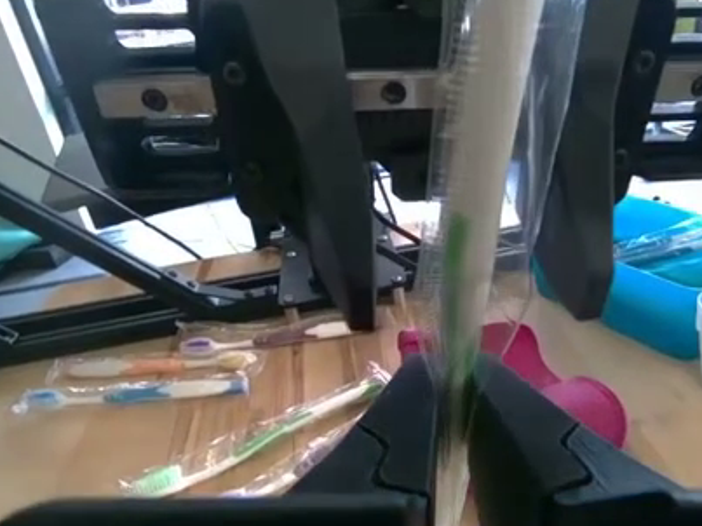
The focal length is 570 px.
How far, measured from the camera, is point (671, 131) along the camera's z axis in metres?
0.160

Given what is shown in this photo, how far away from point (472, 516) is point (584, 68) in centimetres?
27.7

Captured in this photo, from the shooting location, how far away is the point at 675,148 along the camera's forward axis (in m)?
0.160

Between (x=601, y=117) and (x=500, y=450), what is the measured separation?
7.2 cm

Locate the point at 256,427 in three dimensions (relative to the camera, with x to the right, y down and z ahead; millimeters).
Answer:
(-68, 121, 419)

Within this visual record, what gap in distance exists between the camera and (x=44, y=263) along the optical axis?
10.694ft

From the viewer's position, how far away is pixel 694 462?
12.54 inches

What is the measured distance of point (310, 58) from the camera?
0.116 meters

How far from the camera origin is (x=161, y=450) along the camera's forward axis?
41.8 cm

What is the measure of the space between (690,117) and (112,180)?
0.165 metres

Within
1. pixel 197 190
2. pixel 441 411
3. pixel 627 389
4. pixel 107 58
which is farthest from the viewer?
pixel 627 389

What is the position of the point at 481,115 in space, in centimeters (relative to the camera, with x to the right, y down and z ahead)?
(1.7, -1.9, 7.4)

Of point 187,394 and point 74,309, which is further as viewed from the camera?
point 74,309

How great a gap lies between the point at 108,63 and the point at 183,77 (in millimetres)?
19

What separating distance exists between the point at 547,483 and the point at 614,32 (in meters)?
0.101

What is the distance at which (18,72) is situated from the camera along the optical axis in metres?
3.117

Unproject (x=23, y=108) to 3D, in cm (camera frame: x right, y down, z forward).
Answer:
(-174.4, -82.4, 319.2)

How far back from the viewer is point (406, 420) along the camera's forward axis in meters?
0.074

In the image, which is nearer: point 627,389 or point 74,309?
point 627,389

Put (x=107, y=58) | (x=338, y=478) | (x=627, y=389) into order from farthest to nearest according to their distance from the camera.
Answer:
(x=627, y=389), (x=107, y=58), (x=338, y=478)

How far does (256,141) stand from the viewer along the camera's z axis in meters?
0.140

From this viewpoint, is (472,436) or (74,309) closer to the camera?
(472,436)

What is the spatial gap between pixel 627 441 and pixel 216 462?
10.80 inches
